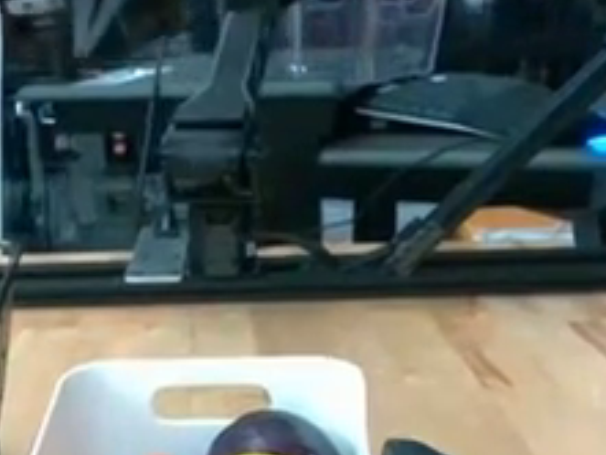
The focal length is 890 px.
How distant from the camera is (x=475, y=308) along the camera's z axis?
2.463 feet

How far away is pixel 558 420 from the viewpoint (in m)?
0.55

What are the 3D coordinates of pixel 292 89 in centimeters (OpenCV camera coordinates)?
(-1.9, -16.6, 111.5)

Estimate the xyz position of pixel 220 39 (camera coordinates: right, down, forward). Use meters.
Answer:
(-0.075, -0.163, 0.796)

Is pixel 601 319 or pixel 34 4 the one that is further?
pixel 601 319

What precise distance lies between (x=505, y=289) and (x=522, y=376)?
18.5 cm

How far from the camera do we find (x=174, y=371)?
418 millimetres

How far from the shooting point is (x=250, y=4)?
54.3 cm

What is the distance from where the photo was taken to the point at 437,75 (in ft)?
4.53

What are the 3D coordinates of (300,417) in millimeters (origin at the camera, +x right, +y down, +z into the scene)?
(-2, 88, 414)

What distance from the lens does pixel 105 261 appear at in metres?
0.83

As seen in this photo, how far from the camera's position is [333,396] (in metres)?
0.42

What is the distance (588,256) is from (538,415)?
1.007 feet

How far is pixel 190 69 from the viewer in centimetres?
116.1

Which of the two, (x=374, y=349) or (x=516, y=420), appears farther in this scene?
(x=374, y=349)

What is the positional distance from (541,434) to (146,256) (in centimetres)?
40.4

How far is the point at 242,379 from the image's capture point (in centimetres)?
42.1

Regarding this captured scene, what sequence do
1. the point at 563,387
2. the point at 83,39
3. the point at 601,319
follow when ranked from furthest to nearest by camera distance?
the point at 601,319
the point at 563,387
the point at 83,39

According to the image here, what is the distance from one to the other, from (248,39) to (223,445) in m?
0.48

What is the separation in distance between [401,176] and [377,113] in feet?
0.46

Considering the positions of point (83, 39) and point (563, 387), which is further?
point (563, 387)

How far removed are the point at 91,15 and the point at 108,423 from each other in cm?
23.9

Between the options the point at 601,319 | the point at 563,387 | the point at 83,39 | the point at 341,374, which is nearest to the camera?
the point at 341,374
